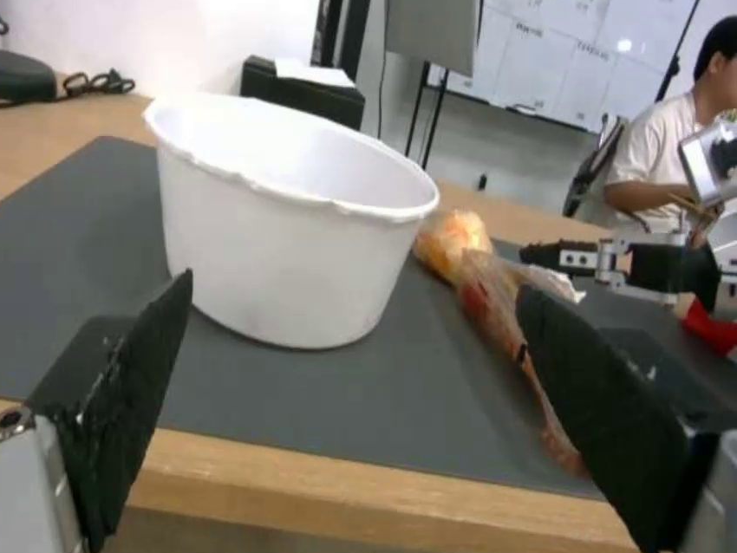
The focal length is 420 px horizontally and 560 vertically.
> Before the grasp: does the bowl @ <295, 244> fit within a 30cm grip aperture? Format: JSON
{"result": true}
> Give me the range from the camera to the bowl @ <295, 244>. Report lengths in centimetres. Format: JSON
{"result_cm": 26.7}
